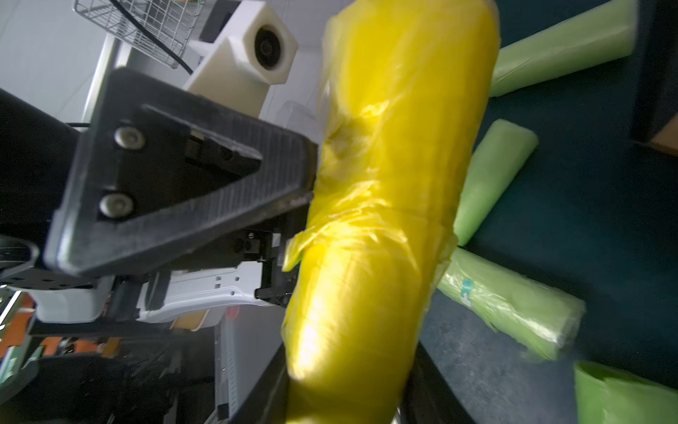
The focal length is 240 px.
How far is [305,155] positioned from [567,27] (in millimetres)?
353

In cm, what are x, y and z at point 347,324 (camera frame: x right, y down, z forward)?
(0.1, 2.7, 6.0)

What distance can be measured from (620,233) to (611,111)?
4.61 inches

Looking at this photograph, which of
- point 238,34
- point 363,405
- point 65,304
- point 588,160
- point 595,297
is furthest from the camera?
point 65,304

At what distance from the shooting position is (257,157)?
0.217 feet

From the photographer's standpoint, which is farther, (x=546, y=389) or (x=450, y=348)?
(x=450, y=348)

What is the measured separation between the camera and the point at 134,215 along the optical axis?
0.069 metres

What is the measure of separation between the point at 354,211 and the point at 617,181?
30.1 cm

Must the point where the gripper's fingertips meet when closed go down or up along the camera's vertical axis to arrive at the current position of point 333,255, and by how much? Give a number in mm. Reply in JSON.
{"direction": "up", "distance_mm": 40}

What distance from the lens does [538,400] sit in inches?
8.58

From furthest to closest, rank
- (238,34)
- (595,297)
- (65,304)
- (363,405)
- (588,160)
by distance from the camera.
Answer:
(65,304) → (588,160) → (595,297) → (238,34) → (363,405)

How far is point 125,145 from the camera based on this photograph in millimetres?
65

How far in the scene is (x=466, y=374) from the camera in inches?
10.35

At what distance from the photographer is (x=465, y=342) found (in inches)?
10.71

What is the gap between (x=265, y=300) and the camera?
1.058 ft

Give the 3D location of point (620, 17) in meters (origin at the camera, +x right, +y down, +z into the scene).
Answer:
(0.263, -0.169, 0.224)

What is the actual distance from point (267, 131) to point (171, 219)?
35 millimetres

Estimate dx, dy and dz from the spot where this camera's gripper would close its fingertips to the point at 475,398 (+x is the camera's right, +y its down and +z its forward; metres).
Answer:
(0.135, 0.137, 0.157)

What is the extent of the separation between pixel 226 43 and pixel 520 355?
330 millimetres

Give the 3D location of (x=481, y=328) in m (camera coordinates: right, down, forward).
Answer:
(0.155, 0.124, 0.266)

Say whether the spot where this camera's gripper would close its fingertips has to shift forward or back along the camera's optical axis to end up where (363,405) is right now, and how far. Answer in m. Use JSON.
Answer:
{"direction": "back", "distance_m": 0.034}

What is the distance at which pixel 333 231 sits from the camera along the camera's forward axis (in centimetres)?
6.3

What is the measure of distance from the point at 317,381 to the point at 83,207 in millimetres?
75

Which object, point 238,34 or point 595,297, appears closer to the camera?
point 238,34

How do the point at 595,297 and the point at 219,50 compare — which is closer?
the point at 219,50

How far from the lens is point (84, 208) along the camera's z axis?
6.2cm

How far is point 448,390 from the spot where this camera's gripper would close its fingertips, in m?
0.042
